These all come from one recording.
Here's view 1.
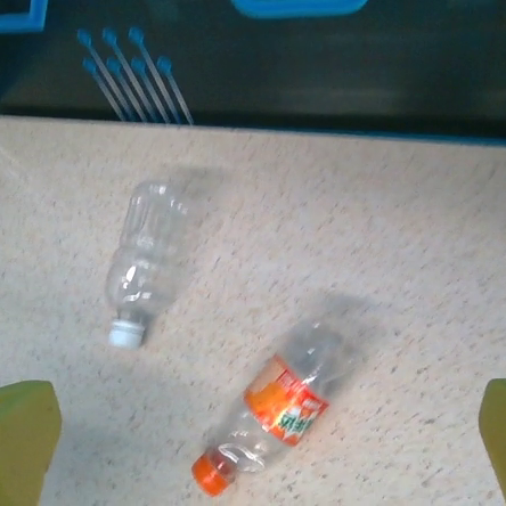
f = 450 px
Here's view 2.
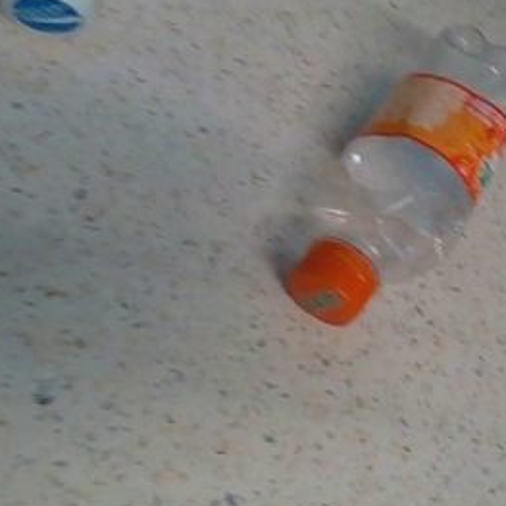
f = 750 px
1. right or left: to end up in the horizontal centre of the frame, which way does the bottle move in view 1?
right
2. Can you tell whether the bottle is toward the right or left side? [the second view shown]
right
